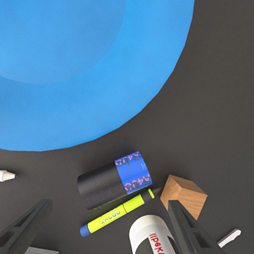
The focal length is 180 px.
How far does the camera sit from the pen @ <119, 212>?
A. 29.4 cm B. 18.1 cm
B.
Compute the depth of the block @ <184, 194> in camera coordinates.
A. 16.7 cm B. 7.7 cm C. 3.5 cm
A.
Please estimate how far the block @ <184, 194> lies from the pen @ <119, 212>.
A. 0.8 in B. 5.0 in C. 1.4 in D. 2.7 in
D.
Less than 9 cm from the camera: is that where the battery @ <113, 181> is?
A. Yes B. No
B.
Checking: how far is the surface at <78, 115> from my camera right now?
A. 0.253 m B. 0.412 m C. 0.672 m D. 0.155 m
D.
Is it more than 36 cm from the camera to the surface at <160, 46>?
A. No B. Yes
A.
